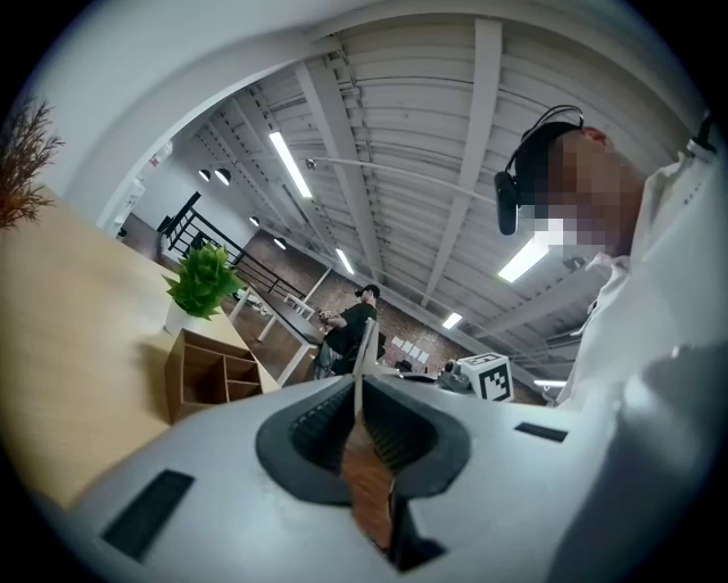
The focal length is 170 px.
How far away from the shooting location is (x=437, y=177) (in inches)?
65.55

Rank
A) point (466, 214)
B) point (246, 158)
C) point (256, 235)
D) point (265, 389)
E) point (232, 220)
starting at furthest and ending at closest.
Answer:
point (256, 235), point (232, 220), point (246, 158), point (466, 214), point (265, 389)

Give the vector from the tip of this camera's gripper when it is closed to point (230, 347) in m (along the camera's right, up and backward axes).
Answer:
(-0.335, -0.091, -0.247)

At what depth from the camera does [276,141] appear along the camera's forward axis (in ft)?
5.52

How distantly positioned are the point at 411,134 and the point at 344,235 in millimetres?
3325

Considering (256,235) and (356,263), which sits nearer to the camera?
(356,263)

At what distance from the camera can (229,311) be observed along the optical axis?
8.382 feet

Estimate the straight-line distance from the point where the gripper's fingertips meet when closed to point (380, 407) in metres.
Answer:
0.03

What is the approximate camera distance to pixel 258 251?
18.564ft

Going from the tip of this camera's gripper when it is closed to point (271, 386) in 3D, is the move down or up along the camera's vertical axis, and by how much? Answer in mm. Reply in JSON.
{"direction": "down", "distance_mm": 281}

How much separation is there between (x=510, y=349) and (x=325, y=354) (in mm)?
4617

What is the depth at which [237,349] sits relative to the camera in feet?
1.23

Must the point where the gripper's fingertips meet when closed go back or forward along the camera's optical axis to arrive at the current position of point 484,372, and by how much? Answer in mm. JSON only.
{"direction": "forward", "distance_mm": 74}

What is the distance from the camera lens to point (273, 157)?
2514mm

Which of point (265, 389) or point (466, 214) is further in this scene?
point (466, 214)

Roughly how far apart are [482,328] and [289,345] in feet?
13.35

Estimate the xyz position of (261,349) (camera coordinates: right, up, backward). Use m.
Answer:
(-1.450, -0.850, -2.210)

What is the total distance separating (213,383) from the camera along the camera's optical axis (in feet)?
0.91

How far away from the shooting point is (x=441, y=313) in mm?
4392

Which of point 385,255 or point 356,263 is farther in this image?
point 356,263

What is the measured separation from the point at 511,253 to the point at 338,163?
2520mm

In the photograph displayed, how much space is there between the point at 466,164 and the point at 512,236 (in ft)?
3.72

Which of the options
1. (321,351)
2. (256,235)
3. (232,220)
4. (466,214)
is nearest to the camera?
(321,351)

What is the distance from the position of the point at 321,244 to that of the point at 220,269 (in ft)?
16.59

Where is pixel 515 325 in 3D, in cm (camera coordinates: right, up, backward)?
(266.2, -60.3, -235.7)

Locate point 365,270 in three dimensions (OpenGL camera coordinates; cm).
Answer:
(12.1, 58.9, -507.0)

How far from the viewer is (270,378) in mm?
551
